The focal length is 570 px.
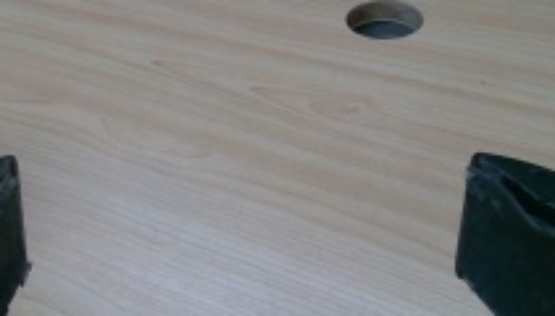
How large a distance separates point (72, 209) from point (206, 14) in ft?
0.637

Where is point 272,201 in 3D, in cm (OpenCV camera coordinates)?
(-0.4, 2.1, 28.5)

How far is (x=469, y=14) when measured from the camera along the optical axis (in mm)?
395

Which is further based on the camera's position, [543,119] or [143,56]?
[143,56]

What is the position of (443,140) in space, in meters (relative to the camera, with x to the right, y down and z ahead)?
(0.084, -0.009, 0.310)

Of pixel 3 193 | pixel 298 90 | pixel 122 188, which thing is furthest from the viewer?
pixel 298 90

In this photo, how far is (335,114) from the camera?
0.329 meters

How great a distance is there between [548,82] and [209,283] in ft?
0.728

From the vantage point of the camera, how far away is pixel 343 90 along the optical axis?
0.344 m

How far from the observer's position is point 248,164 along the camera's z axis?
0.995ft

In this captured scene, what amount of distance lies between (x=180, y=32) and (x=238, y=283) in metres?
0.214

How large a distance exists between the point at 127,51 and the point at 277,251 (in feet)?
0.653

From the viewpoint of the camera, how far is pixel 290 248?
0.264 m

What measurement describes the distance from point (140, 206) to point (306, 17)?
0.195 metres

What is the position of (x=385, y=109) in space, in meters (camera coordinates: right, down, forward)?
(0.058, -0.027, 0.331)

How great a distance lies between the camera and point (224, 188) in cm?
29.2

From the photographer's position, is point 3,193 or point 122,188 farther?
point 122,188

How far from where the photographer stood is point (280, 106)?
1.104ft

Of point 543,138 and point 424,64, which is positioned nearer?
point 543,138

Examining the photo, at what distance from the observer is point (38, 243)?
270mm

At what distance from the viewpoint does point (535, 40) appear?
37.0 cm

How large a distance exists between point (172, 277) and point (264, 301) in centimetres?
4.3

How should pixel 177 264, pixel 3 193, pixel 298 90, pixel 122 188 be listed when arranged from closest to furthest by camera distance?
pixel 3 193 → pixel 177 264 → pixel 122 188 → pixel 298 90
